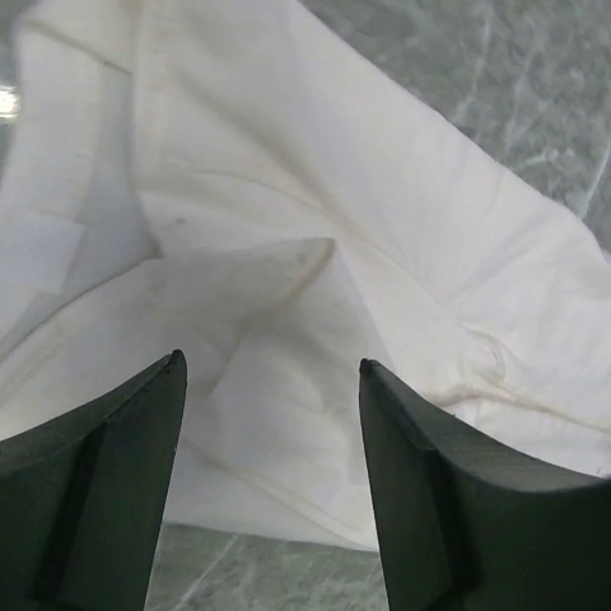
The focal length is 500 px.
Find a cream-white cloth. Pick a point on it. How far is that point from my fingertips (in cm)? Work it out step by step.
Where the fingertips would meet: pixel (271, 368), depth ≈ 14.9 cm
Cream-white cloth: pixel (331, 228), depth ≈ 25.0 cm
Forward = object depth - fingertip depth = 25.0 - 14.9 = 10.1 cm
Right of the fingertips ≈ 2.6 cm
Down from the fingertips ≈ -5.8 cm
Distance = sqrt(forward^2 + right^2 + down^2) = sqrt(10.1^2 + 2.6^2 + (-5.8)^2) = 11.9 cm
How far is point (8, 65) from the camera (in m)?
0.180
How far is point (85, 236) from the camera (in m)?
0.204
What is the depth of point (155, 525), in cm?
12.3
